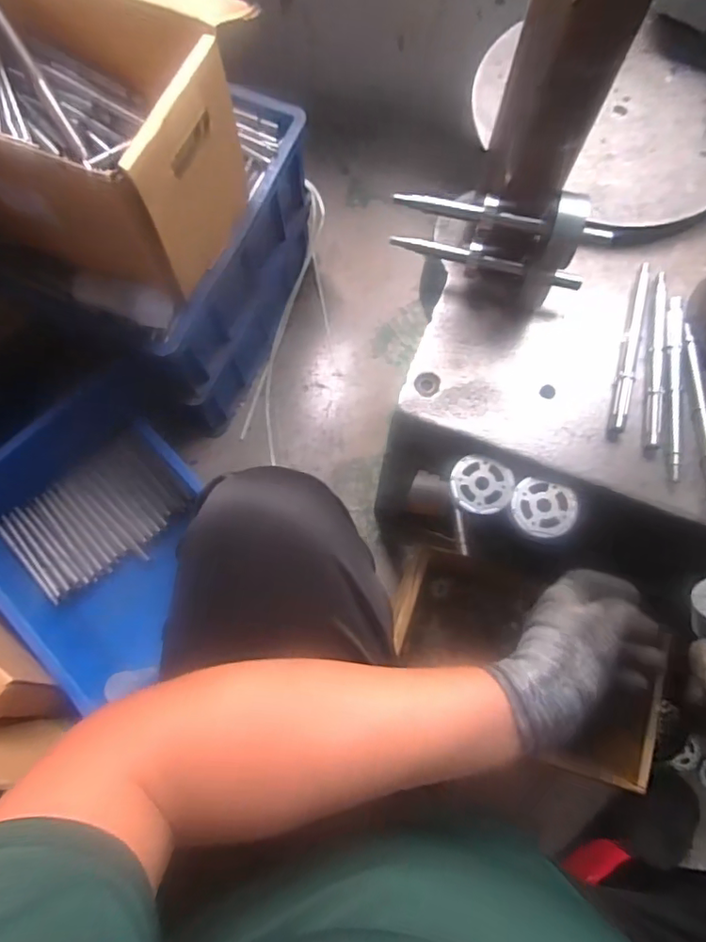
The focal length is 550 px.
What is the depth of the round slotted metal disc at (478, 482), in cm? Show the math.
Opposite edges: (449, 485), (515, 485)
True size ≈ 5.6 cm
Apparent size = 515 − 449 = 66 px
Depth = focal length × true size / apparent size = 550 × 5.6 / 66 = 46.7 cm
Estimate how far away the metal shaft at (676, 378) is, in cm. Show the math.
Opposite edges: (675, 296), (675, 482)
True size ≈ 15.4 cm
Apparent size = 482 − 296 = 186 px
Depth = focal length × true size / apparent size = 550 × 15.4 / 186 = 45.5 cm
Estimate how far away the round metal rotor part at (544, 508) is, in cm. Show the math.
Opposite edges: (509, 508), (579, 508)
True size ≈ 5.8 cm
Apparent size = 579 − 509 = 70 px
Depth = focal length × true size / apparent size = 550 × 5.8 / 70 = 45.6 cm
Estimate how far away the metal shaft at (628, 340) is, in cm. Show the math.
Opposite edges: (645, 262), (613, 440)
True size ≈ 15.6 cm
Apparent size = √((645 − 613)² + (440 − 262)²) = 181 px
Depth = focal length × true size / apparent size = 550 × 15.6 / 181 = 47.4 cm
